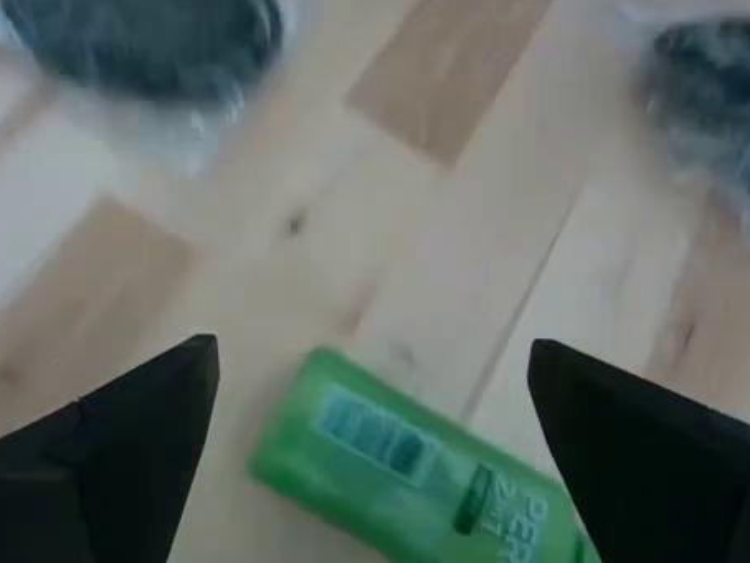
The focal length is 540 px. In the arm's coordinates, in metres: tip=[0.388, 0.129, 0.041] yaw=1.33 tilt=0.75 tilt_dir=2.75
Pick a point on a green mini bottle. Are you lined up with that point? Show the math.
Green mini bottle: at (402, 479)
Going straight down, the gripper lands at: (348, 385)
Gap right in the image ≈ 0.013 m
Gap up in the image ≈ -0.022 m
Image right, in the arm's axes = (cos(yaw), sin(yaw)) = (cos(1.33), sin(1.33)) = (0.238, 0.971)
Image up, in the arm's axes = (-sin(yaw), cos(yaw)) = (-0.971, 0.238)
Move = gap right × image right + gap up × image up = 0.013 × (0.238, 0.971) + (-0.022) × (-0.971, 0.238) = (0.024, 0.007) m
New position = tip + move = (0.388, 0.129) + (0.024, 0.007) = (0.412, 0.136) m
Distance to move = √(0.024² + 0.007²) = 0.025 m
Lined up (within 0.02 m)? 0.025 ≥ 0.02, so no
